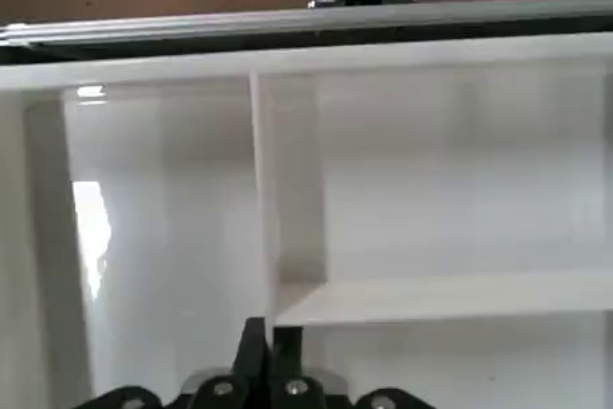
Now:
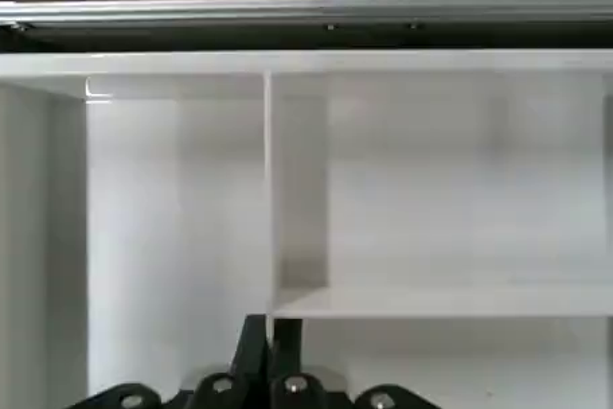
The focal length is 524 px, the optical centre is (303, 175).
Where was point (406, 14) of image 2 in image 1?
[389, 29]
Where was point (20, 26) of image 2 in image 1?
[32, 46]
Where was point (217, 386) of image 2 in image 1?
on the gripper
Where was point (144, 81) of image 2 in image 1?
[152, 97]
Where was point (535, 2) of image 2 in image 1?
[504, 14]
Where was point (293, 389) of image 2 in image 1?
on the gripper
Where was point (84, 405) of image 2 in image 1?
on the gripper
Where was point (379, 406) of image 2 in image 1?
on the gripper
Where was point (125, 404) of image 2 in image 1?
on the gripper
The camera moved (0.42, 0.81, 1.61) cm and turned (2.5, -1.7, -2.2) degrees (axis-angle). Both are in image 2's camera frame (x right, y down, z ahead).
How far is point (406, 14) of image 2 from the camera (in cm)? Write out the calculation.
In image 1: (389, 29)
Lens distortion: small
Without the rotation = (389, 29) rotated by (-2.5, 1.7, 2.2) degrees = (409, 56)
Disparity in y = 56 - 14 = 42 px
Pixels from centre = 56 - 175 = -119 px
Depth = (focal length × move down - pixels from centre × move ahead) / disparity = (524 × 0.81 - (-119) × 1.61) / 42 = (424.44 - (-191.59)) / 42 = 616.03 / 42 = 14.7 cm
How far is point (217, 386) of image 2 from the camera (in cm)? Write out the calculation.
In image 1: it moves with the camera, so can't triangulate
Depth ≈ 10.8 cm
